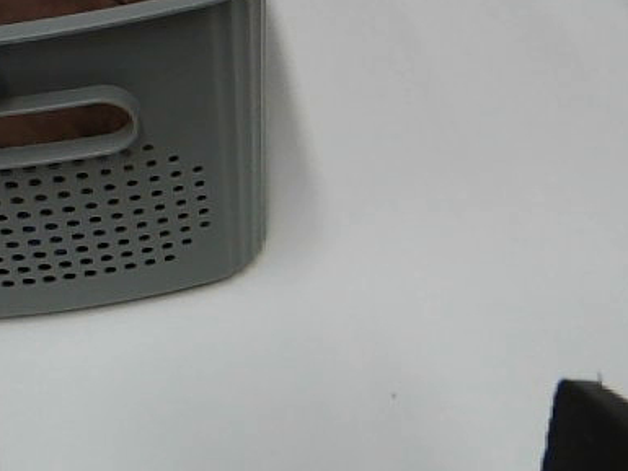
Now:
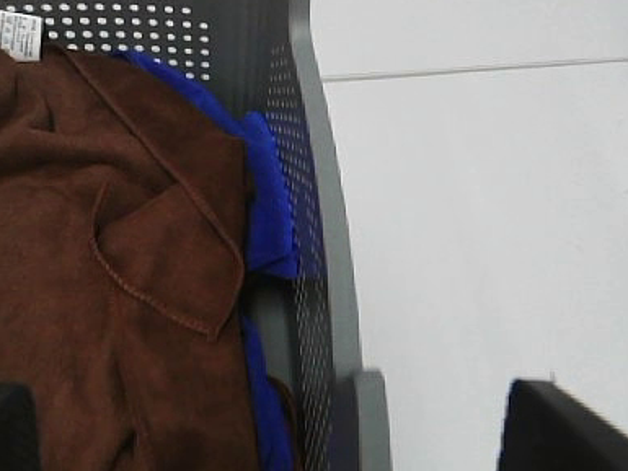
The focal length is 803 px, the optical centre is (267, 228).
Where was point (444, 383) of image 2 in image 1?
[382, 106]
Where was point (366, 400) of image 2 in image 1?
out of view
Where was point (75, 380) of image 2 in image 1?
hidden
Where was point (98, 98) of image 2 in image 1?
out of view
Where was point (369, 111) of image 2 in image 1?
out of view
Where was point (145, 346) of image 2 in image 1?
hidden
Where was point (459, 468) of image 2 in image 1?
[396, 156]
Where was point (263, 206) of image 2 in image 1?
out of view
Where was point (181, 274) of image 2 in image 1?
out of view
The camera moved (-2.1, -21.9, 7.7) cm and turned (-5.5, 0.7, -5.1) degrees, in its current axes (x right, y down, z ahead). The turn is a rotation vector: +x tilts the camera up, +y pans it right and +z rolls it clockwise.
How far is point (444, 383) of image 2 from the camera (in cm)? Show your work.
Same point in image 1: (382, 106)
Lens distortion: small
Corrected for the turn = (382, 106) rotated by (5.5, -0.7, 5.1) degrees = (388, 37)
Shift in y = 37 - 383 = -346 px
Pixels from centre = 37 - 228 = -191 px
Depth = (focal length × move down - pixels from centre × move ahead) / shift = (803 × (-21.9) - (-191) × 7.7) / (-346) = (-17585.7 - (-1470.7)) / (-346) = -16115 / (-346) = 46.6 cm
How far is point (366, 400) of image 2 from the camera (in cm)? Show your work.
Same point in image 1: out of view, so can't triangulate
Depth ≈ 25.0 cm
